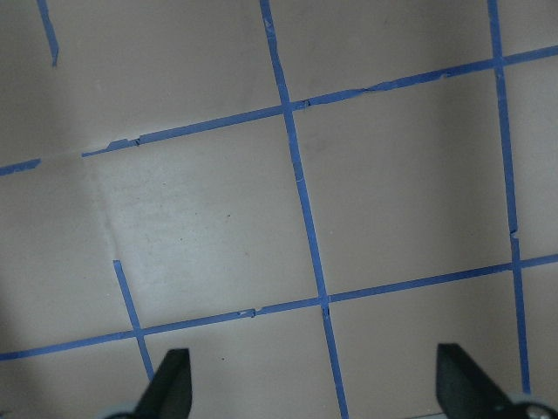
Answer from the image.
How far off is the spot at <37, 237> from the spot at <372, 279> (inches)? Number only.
16.7
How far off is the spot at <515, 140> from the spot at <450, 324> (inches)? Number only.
9.3
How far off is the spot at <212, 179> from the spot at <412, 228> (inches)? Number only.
9.8
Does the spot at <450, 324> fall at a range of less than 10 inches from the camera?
No.
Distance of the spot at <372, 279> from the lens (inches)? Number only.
19.9
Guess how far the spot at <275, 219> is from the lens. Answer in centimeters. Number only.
49.4
